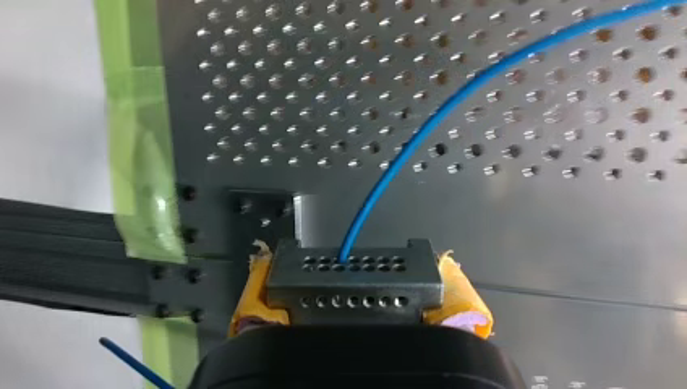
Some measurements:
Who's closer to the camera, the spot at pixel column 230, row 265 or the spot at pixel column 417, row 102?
The spot at pixel column 417, row 102

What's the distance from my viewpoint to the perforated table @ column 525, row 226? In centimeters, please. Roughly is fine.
~27 cm

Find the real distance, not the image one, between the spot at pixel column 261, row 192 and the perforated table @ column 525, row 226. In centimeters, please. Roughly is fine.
~16 cm

